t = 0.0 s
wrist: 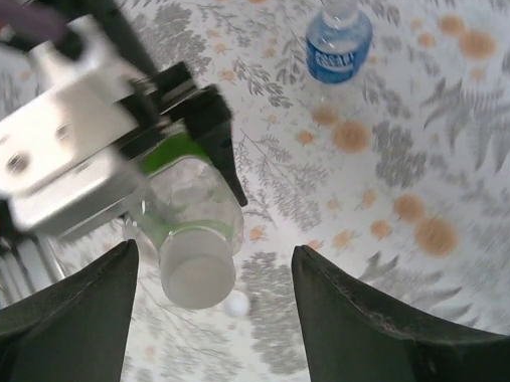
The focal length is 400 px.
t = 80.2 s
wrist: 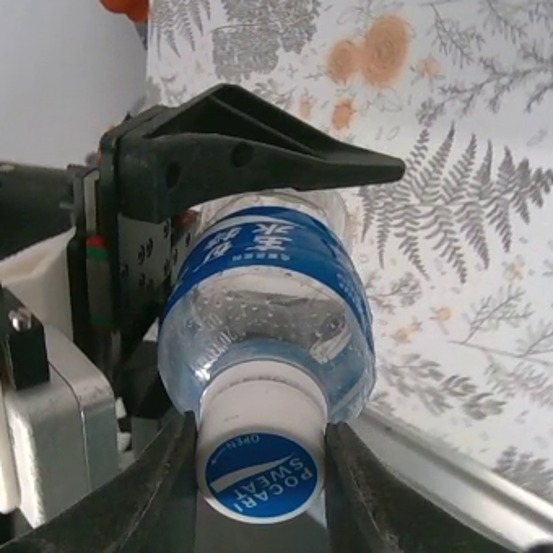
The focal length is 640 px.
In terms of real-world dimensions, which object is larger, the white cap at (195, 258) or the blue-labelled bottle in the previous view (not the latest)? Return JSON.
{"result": "blue-labelled bottle"}

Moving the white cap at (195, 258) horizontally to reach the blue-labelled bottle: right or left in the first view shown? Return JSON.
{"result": "right"}

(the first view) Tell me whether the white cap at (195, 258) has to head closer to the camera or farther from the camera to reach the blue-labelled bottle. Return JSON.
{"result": "farther"}

